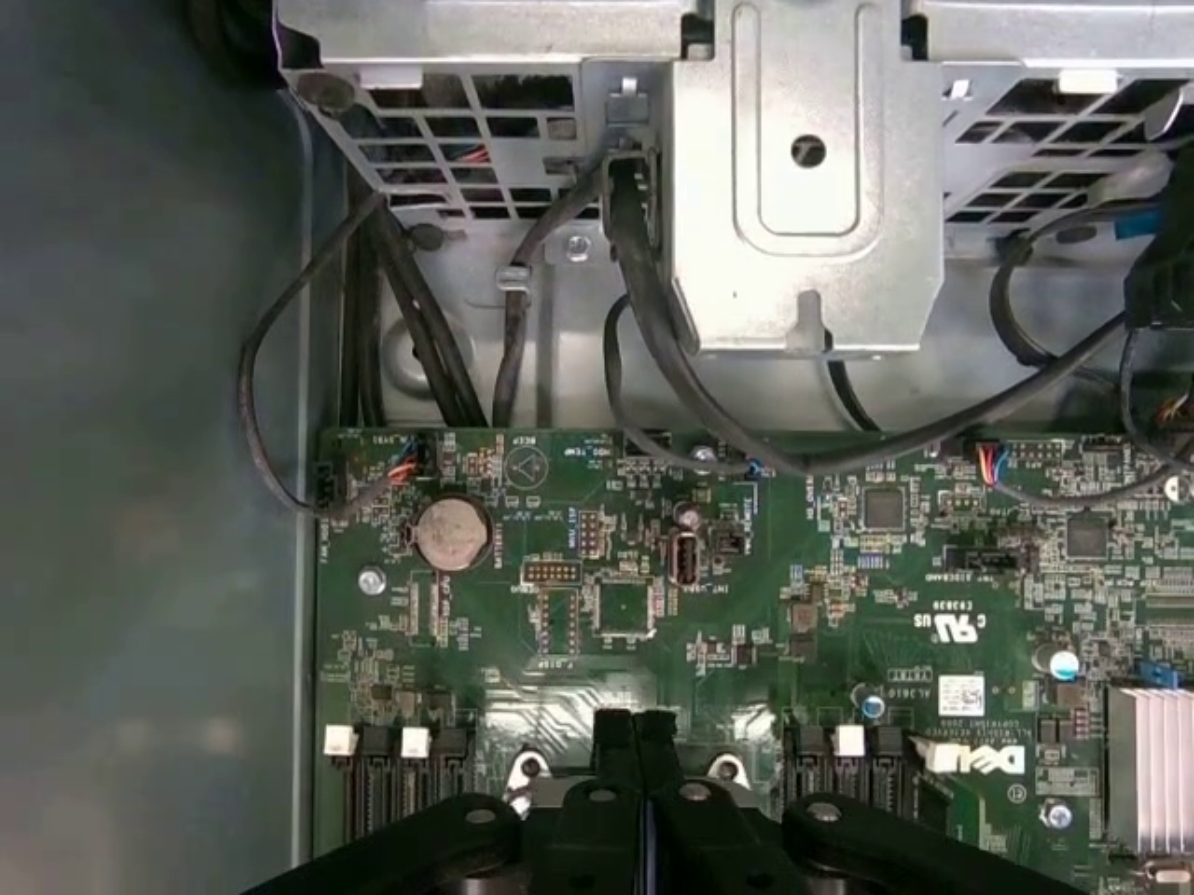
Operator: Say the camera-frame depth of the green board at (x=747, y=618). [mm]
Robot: I'd say 210 mm.
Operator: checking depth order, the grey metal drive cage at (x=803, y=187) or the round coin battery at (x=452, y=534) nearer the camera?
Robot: Going with the grey metal drive cage.
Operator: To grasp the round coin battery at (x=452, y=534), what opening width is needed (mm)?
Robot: Maybe 22 mm.
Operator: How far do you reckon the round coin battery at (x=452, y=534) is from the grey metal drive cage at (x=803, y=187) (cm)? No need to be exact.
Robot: About 13 cm.
